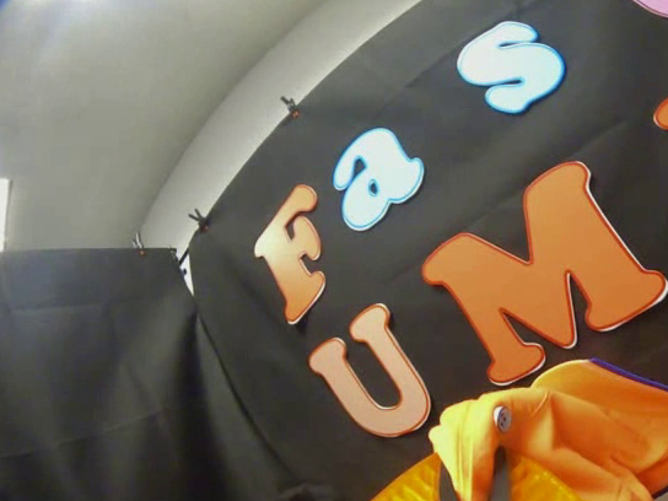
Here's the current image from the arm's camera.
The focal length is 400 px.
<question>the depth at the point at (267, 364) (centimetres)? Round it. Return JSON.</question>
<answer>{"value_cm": 114}</answer>
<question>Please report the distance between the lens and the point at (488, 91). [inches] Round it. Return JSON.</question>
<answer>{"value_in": 30}</answer>
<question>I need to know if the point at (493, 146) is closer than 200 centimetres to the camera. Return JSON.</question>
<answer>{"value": true}</answer>
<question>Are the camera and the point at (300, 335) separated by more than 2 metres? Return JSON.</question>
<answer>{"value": false}</answer>
